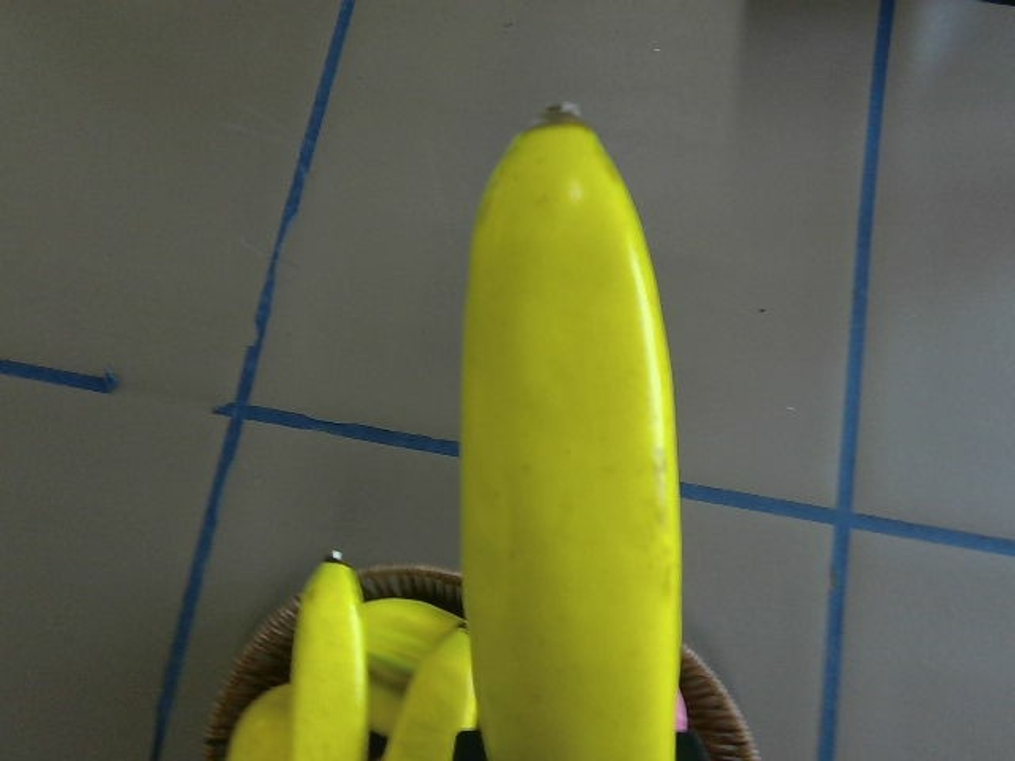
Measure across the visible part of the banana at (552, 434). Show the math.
Actual size ≈ 3.5 cm
Edges: (462, 434), (674, 434)
Size in the image = 674 − 462 = 212 px
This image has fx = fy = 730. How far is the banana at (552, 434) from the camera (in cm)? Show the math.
Distance from the camera = focal length × actual size ÷ size in the image = 730 × 3.5 ÷ 212 = 12.1 cm
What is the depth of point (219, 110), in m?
0.545
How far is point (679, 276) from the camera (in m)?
0.506
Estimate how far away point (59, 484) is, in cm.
48.8
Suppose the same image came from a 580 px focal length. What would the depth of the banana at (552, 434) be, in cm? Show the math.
Distance from the camera = focal length × actual size ÷ size in the image = 580 × 3.5 ÷ 212 = 9.6 cm
